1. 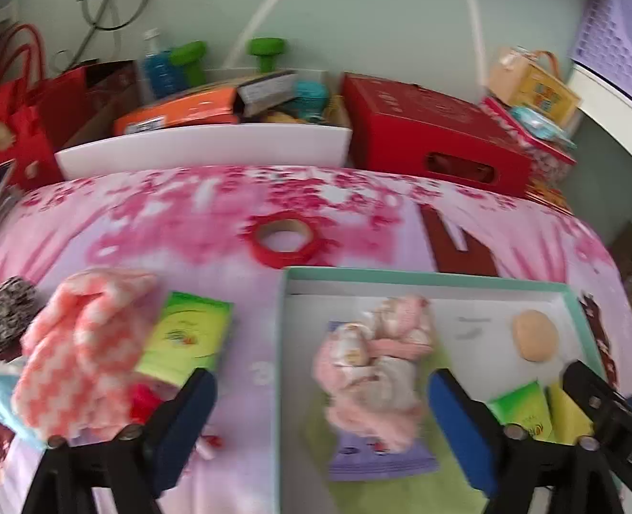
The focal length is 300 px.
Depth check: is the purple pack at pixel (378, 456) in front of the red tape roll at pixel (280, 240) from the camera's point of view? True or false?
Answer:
true
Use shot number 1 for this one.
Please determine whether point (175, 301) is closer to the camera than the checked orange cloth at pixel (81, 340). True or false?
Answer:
false
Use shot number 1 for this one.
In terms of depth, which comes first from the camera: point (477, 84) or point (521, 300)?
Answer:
point (521, 300)
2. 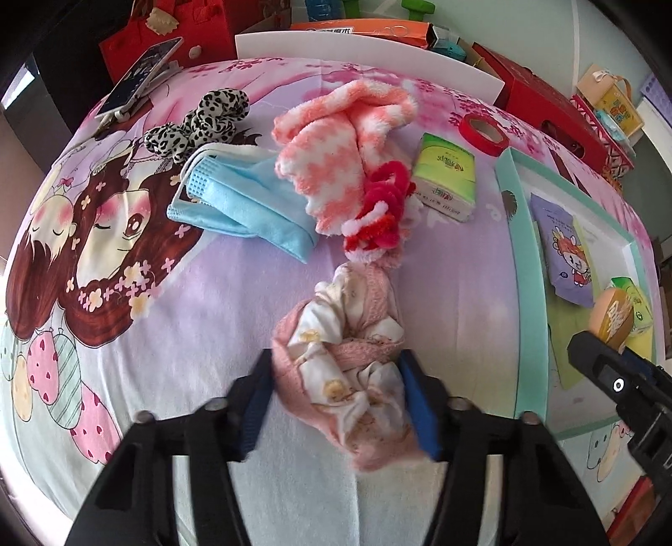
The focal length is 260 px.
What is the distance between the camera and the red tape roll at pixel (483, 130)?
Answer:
0.211 m
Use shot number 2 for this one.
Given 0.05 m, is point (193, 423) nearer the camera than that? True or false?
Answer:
false
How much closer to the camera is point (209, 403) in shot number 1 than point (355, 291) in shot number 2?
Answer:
0.021 m
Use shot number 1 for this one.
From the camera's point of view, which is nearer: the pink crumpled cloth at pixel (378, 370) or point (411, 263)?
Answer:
the pink crumpled cloth at pixel (378, 370)
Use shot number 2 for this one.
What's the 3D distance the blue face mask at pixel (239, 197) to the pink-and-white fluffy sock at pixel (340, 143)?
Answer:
0.059 m
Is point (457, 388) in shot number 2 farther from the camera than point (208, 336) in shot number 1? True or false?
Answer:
false
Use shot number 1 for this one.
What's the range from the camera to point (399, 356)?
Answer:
0.150 m
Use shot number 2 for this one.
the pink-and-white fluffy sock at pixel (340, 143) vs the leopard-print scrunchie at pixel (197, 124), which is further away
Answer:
the leopard-print scrunchie
